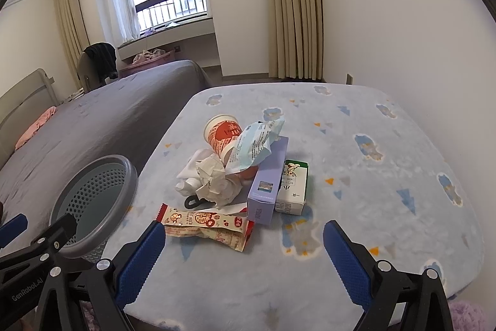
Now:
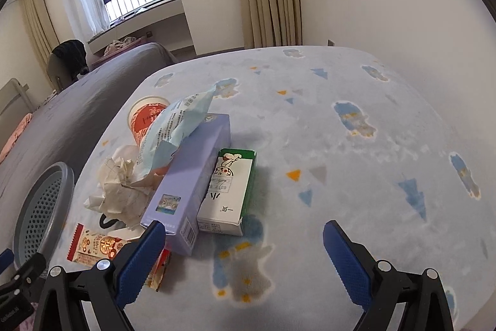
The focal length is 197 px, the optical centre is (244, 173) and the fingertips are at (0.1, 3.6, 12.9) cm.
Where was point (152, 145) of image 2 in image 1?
[248, 151]
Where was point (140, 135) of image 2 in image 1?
[223, 143]
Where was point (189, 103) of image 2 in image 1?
[270, 127]
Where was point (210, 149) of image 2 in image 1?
[283, 158]
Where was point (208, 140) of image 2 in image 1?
[280, 152]
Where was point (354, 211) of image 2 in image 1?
[368, 204]
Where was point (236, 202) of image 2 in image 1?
[300, 192]
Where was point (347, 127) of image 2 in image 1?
[363, 153]
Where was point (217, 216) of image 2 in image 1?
[290, 198]
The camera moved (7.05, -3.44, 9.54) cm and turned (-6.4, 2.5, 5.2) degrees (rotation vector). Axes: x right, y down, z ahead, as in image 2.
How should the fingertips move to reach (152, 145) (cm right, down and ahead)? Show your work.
In image 1: (248, 151)
Lens distortion: too large to triangulate
Depth ≈ 15.7 cm
Right of the camera ≈ -8.1 cm
Down from the camera ≈ -2.4 cm
Offset = (right, down, depth) - fingertips = (-8.1, -2.4, 15.7) - (0.1, 3.6, 12.9) = (-8.2, -6.0, 2.8) cm
Would the fingertips close on that exact spot? no
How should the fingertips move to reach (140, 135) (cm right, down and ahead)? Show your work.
In image 1: (223, 143)
Lens distortion: too large to triangulate
Depth ≈ 20.9 cm
Right of the camera ≈ -12.6 cm
Down from the camera ≈ -4.6 cm
Offset = (right, down, depth) - fingertips = (-12.6, -4.6, 20.9) - (0.1, 3.6, 12.9) = (-12.7, -8.2, 8.0) cm
Would the fingertips close on that exact spot? no
